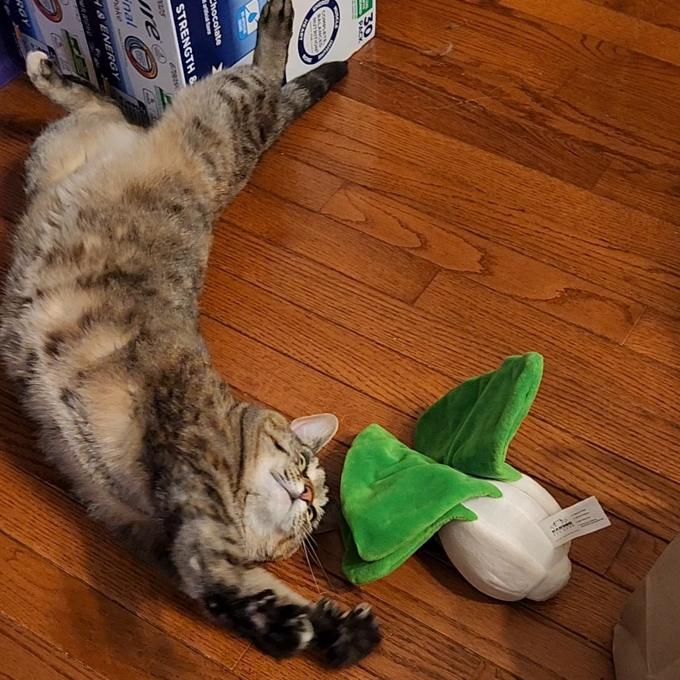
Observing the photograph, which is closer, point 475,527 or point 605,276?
point 475,527

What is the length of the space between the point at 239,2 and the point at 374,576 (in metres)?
1.14

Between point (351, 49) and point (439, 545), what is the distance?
3.97ft

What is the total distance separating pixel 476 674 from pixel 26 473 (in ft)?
2.58

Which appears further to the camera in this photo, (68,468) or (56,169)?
(56,169)

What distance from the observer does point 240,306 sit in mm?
1544

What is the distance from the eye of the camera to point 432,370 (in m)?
1.46

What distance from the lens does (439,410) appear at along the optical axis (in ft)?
4.33

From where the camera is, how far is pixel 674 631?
96 cm

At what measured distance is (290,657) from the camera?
3.70 ft

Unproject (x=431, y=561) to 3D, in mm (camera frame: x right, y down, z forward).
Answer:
(143, 347, 1260)

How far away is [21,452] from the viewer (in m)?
1.37

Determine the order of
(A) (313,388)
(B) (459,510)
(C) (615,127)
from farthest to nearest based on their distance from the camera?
(C) (615,127)
(A) (313,388)
(B) (459,510)

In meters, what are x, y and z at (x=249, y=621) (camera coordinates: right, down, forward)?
(-0.13, 0.39, 1.11)

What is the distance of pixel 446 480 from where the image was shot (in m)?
1.15

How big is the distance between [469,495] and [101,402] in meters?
0.56

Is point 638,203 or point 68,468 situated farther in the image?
point 638,203

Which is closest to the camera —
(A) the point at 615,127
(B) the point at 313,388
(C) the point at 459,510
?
(C) the point at 459,510

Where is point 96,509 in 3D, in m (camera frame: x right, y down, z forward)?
(-0.38, 0.26, 1.25)

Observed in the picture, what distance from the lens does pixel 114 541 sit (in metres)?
1.28

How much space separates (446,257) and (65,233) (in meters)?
0.71

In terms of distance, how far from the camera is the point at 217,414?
3.95 feet

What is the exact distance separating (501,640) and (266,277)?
31.0 inches
